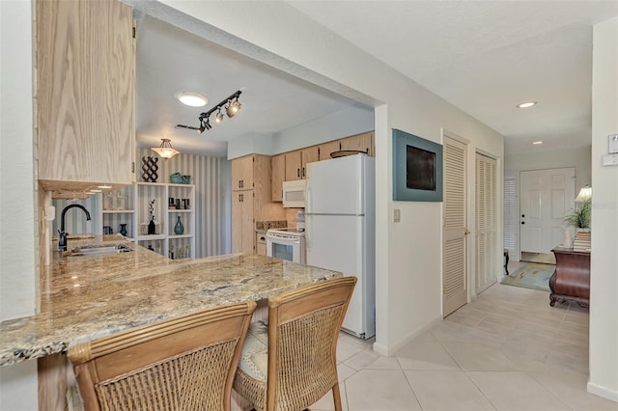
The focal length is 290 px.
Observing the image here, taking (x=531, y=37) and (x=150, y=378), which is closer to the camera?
(x=150, y=378)

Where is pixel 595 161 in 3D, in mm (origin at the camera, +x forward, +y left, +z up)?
(1821, -1792, 275)

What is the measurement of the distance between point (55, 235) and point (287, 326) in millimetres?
4201

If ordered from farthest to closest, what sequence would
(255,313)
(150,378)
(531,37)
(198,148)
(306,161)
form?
(198,148), (306,161), (531,37), (255,313), (150,378)

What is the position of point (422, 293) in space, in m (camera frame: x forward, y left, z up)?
(2.79, -1.09, -0.85)

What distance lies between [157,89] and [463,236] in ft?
12.0

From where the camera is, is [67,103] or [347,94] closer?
[67,103]

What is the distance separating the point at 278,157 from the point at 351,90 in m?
2.42

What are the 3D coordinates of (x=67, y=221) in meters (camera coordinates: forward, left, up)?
(4.51, 3.75, -0.25)

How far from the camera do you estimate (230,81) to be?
8.39 ft

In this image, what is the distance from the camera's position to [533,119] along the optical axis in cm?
381

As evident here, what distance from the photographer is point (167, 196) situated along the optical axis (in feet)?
17.1

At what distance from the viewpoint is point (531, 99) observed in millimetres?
3104

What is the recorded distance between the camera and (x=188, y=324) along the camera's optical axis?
0.75 m

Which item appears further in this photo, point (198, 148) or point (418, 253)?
point (198, 148)

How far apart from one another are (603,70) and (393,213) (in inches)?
61.6

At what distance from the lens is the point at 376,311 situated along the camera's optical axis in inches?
97.3

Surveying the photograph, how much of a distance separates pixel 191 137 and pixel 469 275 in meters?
4.42

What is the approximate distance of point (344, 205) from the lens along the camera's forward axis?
2.75 meters

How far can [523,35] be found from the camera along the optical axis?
6.40 ft

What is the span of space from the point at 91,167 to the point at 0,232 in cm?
41

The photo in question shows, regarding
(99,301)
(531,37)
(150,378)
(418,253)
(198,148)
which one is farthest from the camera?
(198,148)

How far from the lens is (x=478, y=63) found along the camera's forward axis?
7.61 ft
